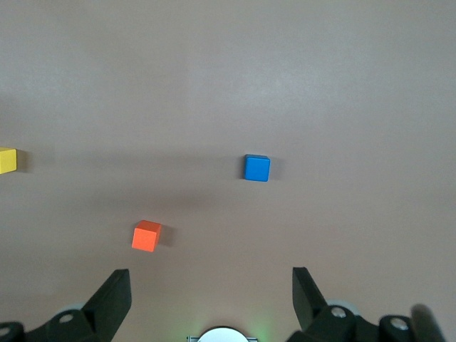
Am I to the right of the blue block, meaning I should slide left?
no
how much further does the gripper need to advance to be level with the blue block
The blue block is 425 mm ahead.
